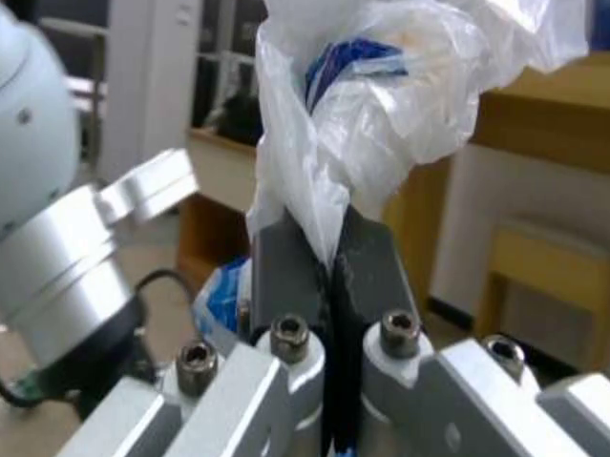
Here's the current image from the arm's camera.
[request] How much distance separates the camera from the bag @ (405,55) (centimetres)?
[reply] About 12.5 cm.
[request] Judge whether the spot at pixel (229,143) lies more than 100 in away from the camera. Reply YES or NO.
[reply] NO
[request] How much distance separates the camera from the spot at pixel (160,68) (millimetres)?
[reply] Approximately 2461 mm.
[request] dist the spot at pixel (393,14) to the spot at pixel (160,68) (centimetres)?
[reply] Roughly 254.9 cm.
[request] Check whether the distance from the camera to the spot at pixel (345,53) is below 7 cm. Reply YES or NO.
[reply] NO
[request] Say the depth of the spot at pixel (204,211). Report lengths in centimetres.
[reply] Its depth is about 180.5 cm.
